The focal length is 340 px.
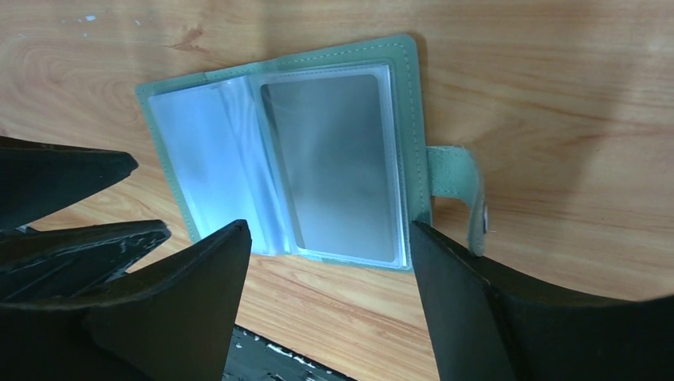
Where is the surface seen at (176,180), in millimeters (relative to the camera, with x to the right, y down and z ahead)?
(-95, -5, 205)

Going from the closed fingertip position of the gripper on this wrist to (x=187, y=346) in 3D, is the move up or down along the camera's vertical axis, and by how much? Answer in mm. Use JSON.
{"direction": "down", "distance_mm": 22}

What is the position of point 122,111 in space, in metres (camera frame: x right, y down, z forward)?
(-0.133, -0.048, 0.212)

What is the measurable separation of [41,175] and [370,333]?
0.605 ft

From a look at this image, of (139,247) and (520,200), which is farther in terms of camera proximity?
(139,247)

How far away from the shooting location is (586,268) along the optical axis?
0.128 metres

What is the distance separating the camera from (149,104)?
18.5 cm

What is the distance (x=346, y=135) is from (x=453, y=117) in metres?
0.042

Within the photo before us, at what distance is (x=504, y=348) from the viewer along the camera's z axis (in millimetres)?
70

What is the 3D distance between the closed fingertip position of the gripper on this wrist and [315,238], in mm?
24

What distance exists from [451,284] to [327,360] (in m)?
0.160

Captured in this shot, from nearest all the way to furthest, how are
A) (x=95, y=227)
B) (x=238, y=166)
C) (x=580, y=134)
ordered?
(x=580, y=134)
(x=95, y=227)
(x=238, y=166)

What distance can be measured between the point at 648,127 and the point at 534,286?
70mm

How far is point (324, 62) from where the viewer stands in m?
0.135

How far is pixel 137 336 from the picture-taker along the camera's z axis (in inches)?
2.53

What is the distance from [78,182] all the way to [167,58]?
0.250 feet

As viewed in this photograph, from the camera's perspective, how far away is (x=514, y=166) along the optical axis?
4.86 inches

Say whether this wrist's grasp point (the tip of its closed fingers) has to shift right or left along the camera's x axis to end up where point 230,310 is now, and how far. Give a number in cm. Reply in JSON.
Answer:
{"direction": "left", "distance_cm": 3.0}

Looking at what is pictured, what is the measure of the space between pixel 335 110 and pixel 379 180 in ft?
0.114

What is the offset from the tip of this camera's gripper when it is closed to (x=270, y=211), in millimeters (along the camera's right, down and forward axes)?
(-26, -6, 25)

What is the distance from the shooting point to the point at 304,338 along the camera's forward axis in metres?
0.230

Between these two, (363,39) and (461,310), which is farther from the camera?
(363,39)

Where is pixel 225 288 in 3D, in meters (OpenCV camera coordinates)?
(-0.036, 0.033, 0.114)

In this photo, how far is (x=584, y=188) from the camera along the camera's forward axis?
0.116 m

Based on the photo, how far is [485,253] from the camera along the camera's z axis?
144mm

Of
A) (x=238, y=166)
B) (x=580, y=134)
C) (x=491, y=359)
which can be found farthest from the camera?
(x=238, y=166)
